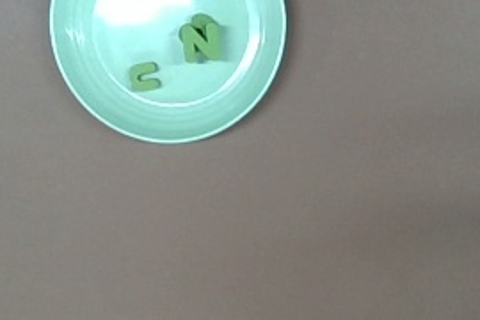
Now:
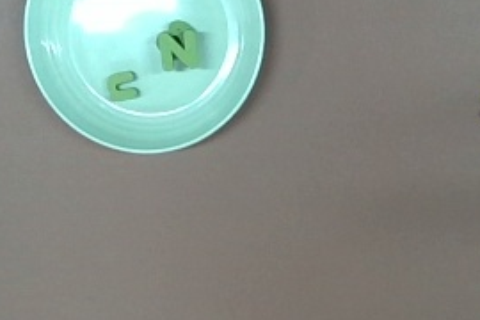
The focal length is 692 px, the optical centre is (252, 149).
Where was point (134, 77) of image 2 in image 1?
[156, 68]
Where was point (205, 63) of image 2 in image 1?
[226, 55]
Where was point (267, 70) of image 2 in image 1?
[287, 64]
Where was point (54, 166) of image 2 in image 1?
[74, 154]
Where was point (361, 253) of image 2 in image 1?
[374, 246]
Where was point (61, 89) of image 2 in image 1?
[84, 78]
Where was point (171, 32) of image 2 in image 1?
[194, 25]
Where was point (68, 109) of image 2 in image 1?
[90, 98]
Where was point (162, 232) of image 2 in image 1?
[179, 221]
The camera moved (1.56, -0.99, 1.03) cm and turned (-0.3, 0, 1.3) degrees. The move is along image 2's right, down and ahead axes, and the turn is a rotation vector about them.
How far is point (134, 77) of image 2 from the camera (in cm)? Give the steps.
Match in image 1: (156, 68)
Lens distortion: small
With the camera's turn undone = (156, 68) rotated by (0.3, 0, -1.3) degrees = (154, 67)
Parallax in x = 154 - 134 = 20 px
Pixels from centre = 154 - 252 = -98 px
Depth = (focal length × move right - pixels from centre × move ahead) / parallax = (692 × 1.56 - (-98) × 1.03) / 20 = (1079.52 - (-100.94)) / 20 = 1180.46 / 20 = 59.0 cm
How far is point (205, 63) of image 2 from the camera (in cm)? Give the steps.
Match in image 1: (226, 55)
Lens distortion: small
With the camera's turn undone = (226, 55) rotated by (0.3, 0, -1.3) degrees = (224, 52)
Parallax in x = 224 - 205 = 19 px
Pixels from centre = 224 - 252 = -28 px
Depth = (focal length × move right - pixels from centre × move ahead) / parallax = (692 × 1.56 - (-28) × 1.03) / 19 = (1079.52 - (-28.84)) / 19 = 1108.36 / 19 = 58.3 cm
